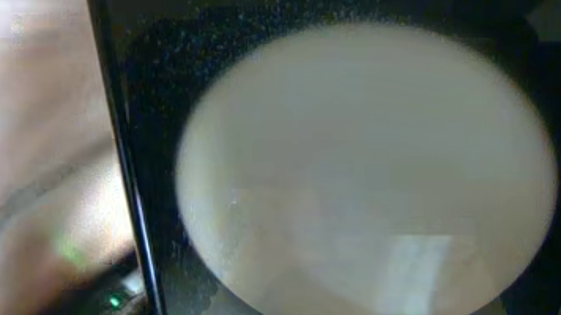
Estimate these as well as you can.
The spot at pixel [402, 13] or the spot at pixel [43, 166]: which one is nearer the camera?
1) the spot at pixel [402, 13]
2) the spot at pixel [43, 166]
1
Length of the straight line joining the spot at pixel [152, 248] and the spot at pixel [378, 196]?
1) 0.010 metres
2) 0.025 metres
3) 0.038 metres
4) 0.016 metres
3
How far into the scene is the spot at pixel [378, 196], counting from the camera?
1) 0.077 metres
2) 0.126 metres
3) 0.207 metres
1
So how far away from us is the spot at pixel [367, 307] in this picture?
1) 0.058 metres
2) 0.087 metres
2
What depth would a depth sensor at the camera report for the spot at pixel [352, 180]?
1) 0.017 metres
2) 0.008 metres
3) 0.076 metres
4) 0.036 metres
3
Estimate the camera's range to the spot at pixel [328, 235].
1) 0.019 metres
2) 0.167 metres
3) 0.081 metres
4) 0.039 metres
3
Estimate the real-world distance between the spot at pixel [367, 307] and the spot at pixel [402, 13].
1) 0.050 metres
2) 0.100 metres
1
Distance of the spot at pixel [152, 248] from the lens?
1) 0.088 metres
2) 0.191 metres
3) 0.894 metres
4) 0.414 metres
1
